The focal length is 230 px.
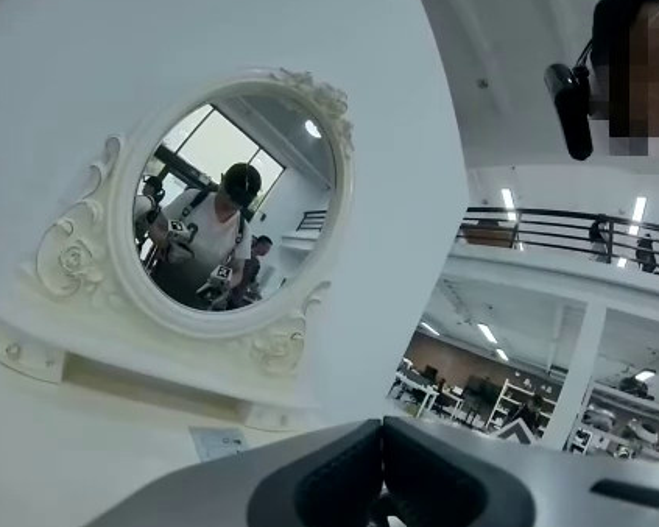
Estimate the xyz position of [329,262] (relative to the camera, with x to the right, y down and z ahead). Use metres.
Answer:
(-0.001, -0.003, 0.677)

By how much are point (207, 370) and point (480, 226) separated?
367.6 centimetres

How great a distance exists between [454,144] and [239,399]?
1354 mm

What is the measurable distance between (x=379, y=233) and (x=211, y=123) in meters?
0.56

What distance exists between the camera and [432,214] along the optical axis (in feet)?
3.21

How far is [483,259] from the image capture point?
2605 mm

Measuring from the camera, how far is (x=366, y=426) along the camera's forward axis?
0.09m

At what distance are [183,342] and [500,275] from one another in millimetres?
3062

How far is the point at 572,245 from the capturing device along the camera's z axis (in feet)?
6.77

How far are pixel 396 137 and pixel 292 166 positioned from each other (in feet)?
1.31

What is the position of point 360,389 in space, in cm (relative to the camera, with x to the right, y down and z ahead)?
(11.2, 50.5, 86.0)

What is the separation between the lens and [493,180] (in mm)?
4172

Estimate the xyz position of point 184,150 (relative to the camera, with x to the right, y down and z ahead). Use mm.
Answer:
(-312, -244, 471)

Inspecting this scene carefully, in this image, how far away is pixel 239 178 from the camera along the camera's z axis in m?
0.54

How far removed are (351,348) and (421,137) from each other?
857mm

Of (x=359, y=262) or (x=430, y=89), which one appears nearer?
(x=359, y=262)

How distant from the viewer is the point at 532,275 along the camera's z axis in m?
2.08

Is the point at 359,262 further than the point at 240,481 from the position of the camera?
Yes

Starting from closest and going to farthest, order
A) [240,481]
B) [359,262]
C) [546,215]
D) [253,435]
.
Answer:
1. [240,481]
2. [253,435]
3. [359,262]
4. [546,215]

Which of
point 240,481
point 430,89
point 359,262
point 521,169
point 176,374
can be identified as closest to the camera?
point 240,481

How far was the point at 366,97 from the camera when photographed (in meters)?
0.67

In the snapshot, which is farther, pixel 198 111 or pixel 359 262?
pixel 359 262

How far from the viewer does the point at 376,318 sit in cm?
85.2
